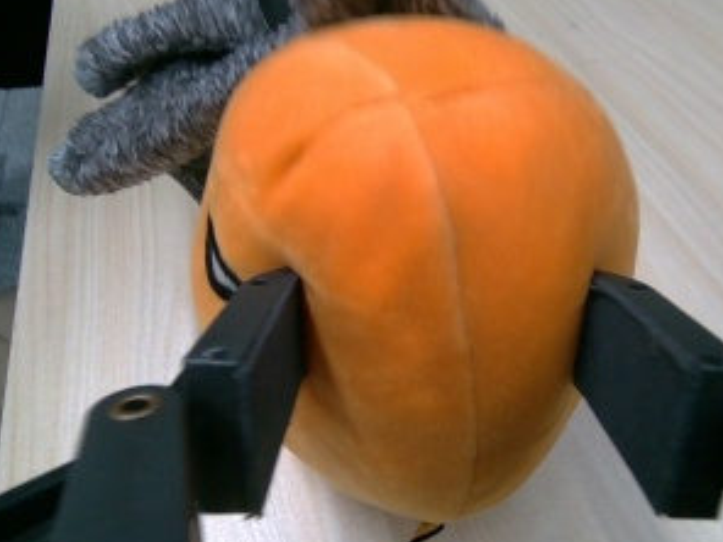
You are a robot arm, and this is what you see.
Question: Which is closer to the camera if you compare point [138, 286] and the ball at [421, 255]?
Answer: ball at [421, 255]

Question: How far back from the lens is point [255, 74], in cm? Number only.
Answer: 9.7

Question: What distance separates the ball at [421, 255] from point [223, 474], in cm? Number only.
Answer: 4.0

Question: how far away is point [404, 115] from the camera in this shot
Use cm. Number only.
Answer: 7.8

